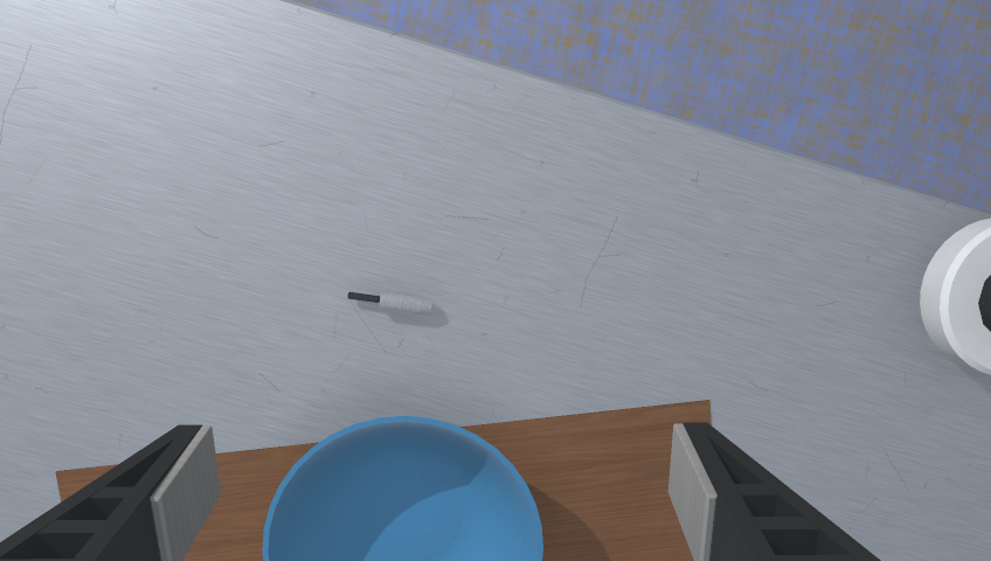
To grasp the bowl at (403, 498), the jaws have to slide left.
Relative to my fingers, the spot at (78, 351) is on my left.
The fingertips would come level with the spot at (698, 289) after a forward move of 11 inches.
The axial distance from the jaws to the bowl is 9 inches.
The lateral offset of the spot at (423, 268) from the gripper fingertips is 1 inch to the left.
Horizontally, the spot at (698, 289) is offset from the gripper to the right.
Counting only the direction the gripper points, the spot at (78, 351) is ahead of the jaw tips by 10 inches.
